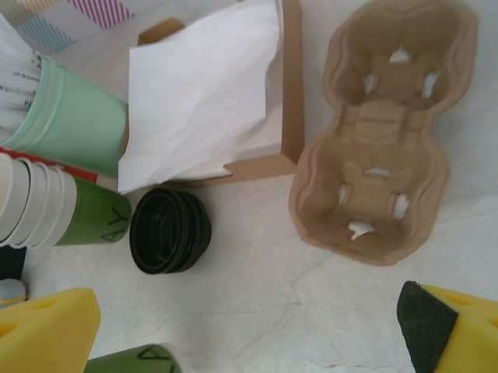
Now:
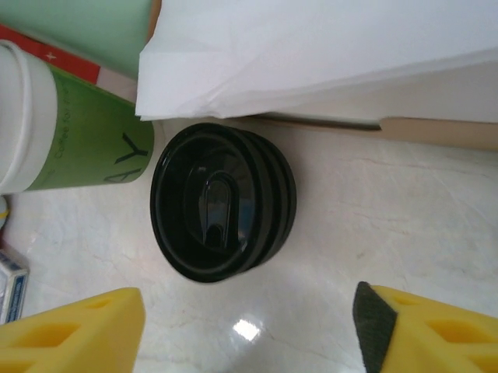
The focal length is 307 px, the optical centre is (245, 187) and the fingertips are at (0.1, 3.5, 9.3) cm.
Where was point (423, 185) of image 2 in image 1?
[267, 198]
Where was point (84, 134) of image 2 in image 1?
[90, 207]
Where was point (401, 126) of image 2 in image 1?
[238, 168]
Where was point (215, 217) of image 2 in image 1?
[165, 240]
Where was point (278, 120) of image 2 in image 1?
[194, 182]
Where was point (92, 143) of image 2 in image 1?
[94, 213]
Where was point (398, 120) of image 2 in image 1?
[233, 164]
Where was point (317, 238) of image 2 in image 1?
[225, 241]
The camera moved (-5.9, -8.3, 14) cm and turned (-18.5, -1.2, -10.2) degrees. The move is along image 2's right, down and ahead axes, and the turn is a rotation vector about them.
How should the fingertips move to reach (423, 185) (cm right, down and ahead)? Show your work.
Match in image 1: (267, 198)
Lens distortion: small
Corrected for the turn = (267, 198) rotated by (18.5, 1.2, 10.2) degrees = (281, 101)
Shift in x = 281 - 423 = -142 px
Pixels from centre = 281 - 245 = 36 px
Depth = (focal length * move right - pixels from centre * move ahead) / shift = (307 * (-5.9) - 36 * 14) / (-142) = (-1811.3 - 504) / (-142) = -2315.3 / (-142) = 16.3 cm
Right of the camera = (x - centre x) * depth / focal length = (423 - 245) * 16.3 / 307 = 9.5 cm
Down from the camera = (y - centre y) * depth / focal length = (185 - 187) * 16.3 / 307 = -0.1 cm
Offset = (right, down, depth) - fingertips = (9.5, -0.1, 16.3) - (0.1, 3.5, 9.3) = (9.4, -3.6, 7.0) cm
Between the fingers? no
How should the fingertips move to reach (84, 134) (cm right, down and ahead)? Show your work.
Match in image 1: (90, 207)
Lens distortion: small
Corrected for the turn = (90, 207) rotated by (18.5, 1.2, 10.2) degrees = (99, 78)
Shift in y = 78 - 134 = -56 px
Pixels from centre = 78 - 187 = -109 px
Depth = (focal length * move down - pixels from centre * move ahead) / shift = (307 * (-8.3) - (-109) * 14) / (-56) = (-2548.1 - (-1526)) / (-56) = -1022.1 / (-56) = 18.3 cm
Right of the camera = (x - centre x) * depth / focal length = (84 - 245) * 18.3 / 307 = -9.6 cm
Down from the camera = (y - centre y) * depth / focal length = (134 - 187) * 18.3 / 307 = -3.2 cm
Offset = (right, down, depth) - fingertips = (-9.6, -3.2, 18.3) - (0.1, 3.5, 9.3) = (-9.7, -6.7, 9.0) cm
Between the fingers? no
